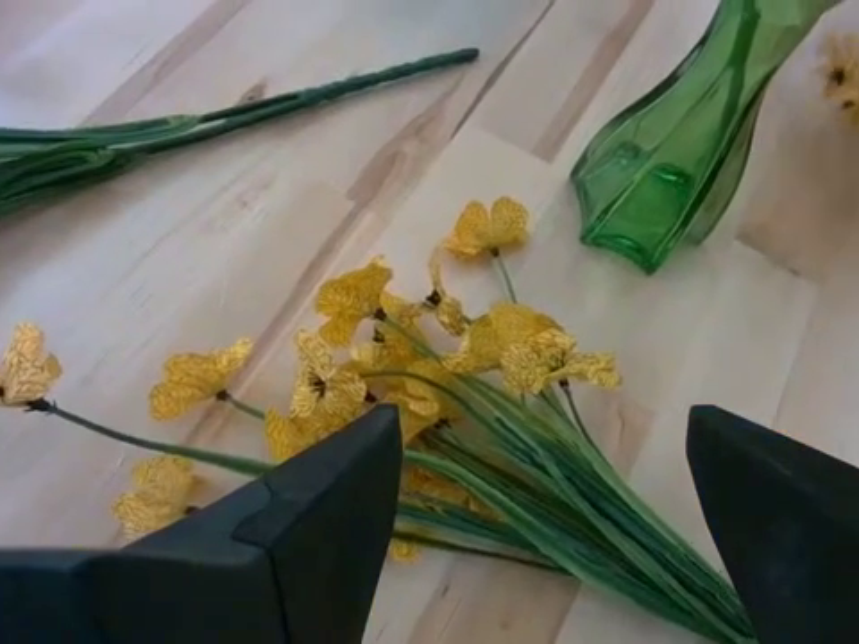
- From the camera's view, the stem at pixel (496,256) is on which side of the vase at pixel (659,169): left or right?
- left
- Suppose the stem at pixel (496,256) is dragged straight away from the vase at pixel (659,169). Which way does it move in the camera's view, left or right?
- left
